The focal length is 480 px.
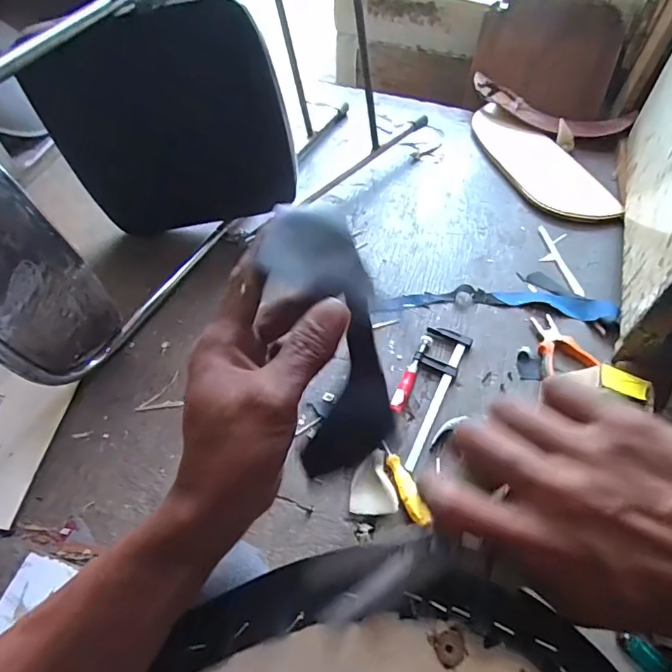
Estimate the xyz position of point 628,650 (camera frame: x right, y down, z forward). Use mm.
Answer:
(369, 397, 608)

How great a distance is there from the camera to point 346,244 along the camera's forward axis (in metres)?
0.269

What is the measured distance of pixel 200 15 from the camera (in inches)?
27.40

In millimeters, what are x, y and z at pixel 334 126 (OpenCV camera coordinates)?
(-4, -501, 1154)

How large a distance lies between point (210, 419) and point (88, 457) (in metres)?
0.616

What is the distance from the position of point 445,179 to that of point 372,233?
0.237 m

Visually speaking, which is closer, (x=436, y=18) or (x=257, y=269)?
(x=257, y=269)

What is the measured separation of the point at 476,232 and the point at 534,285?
165mm

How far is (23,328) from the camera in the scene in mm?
642

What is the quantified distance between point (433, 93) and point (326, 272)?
1.258 metres

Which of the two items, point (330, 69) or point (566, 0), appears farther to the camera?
point (330, 69)

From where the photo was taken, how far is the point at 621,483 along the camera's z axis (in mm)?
204

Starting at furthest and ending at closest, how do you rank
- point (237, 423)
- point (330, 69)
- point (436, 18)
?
point (330, 69), point (436, 18), point (237, 423)

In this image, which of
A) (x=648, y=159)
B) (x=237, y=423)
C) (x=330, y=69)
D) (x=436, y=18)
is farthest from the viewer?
(x=330, y=69)

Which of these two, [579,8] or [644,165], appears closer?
[644,165]

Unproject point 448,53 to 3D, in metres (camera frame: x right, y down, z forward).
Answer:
(0.295, -0.741, 1.261)

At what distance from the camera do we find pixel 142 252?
3.246 ft

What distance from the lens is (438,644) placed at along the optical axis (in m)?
0.239

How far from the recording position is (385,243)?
3.172ft

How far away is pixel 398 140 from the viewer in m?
1.067

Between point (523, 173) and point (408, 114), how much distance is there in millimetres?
335

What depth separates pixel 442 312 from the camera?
2.864 feet

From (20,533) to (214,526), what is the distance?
0.612m
